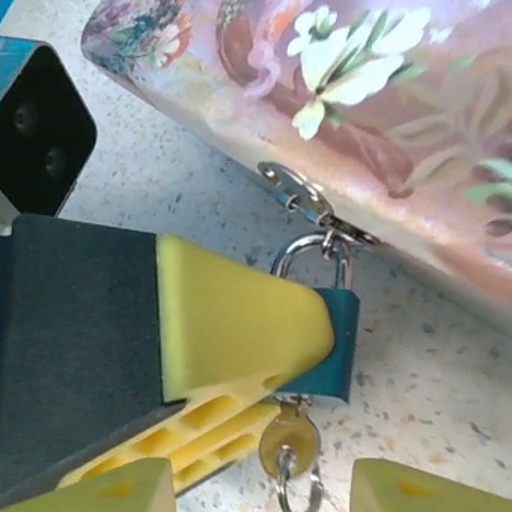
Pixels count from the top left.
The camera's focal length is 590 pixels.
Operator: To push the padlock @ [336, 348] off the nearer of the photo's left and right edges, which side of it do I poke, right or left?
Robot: left
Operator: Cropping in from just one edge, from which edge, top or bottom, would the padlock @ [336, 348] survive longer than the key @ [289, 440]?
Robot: bottom
